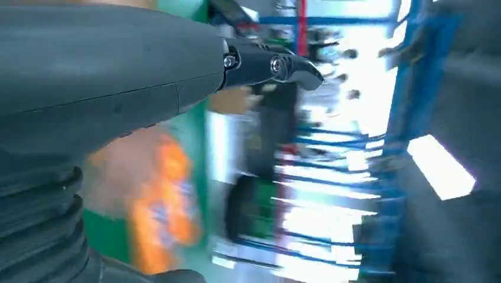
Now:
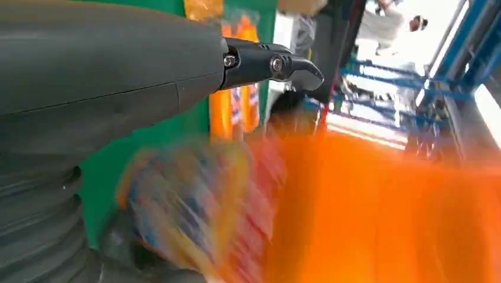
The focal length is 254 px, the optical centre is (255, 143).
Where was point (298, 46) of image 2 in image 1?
[243, 126]
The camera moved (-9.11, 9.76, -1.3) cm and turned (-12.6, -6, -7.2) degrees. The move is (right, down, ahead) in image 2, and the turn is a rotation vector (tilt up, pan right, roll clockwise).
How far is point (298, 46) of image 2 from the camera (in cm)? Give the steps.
Match in image 1: (243, 126)
Lens distortion: small
With the camera's turn undone = (243, 126) rotated by (12.6, 6, 7.2) degrees = (276, 68)
Disparity in x = 276 - 298 = -22 px
Pixels from centre = 276 - 255 = 21 px
Depth = (focal length * move right - pixels from centre * move ahead) / disparity = (254 * (-9.11) - 21 * (-1.3)) / (-22) = (-2313.94 - (-27.3)) / (-22) = -2286.64 / (-22) = 103.9 cm
